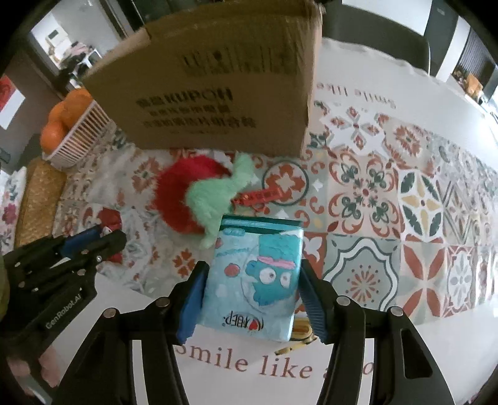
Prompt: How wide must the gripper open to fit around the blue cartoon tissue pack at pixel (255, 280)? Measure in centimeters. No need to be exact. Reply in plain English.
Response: To grasp the blue cartoon tissue pack at pixel (255, 280), the gripper must open about 5 centimeters.

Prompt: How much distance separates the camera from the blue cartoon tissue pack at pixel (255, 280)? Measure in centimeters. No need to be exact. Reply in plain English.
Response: Seen from the camera, the blue cartoon tissue pack at pixel (255, 280) lies at a depth of 10 centimeters.

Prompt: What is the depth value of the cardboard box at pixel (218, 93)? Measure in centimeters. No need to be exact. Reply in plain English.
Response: From the lens, the cardboard box at pixel (218, 93) is about 13 centimeters away.

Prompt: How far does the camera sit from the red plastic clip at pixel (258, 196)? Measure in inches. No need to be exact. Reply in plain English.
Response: Looking through the camera, the red plastic clip at pixel (258, 196) is about 8 inches away.

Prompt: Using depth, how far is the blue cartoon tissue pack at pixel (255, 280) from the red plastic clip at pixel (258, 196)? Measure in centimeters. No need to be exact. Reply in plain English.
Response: As the crow flies, the blue cartoon tissue pack at pixel (255, 280) to the red plastic clip at pixel (258, 196) is 11 centimeters.

